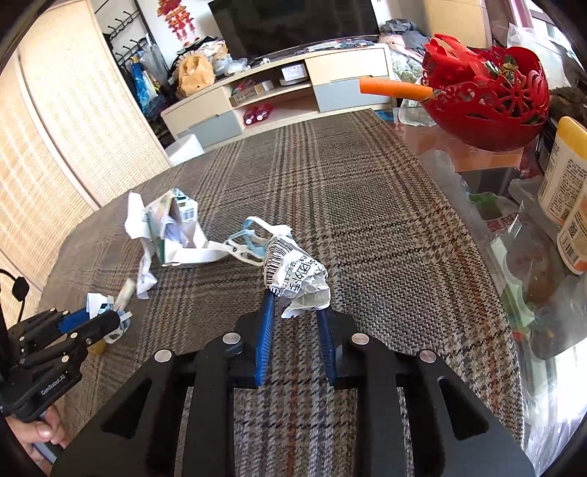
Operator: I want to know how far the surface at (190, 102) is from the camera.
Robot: 1126 millimeters
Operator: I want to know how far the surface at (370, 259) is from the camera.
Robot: 150 millimeters
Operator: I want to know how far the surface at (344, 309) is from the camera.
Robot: 133 millimeters
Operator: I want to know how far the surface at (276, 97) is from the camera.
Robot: 1380 millimeters
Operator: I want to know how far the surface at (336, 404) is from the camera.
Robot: 98 millimeters
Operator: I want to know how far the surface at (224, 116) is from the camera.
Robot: 1223 millimeters
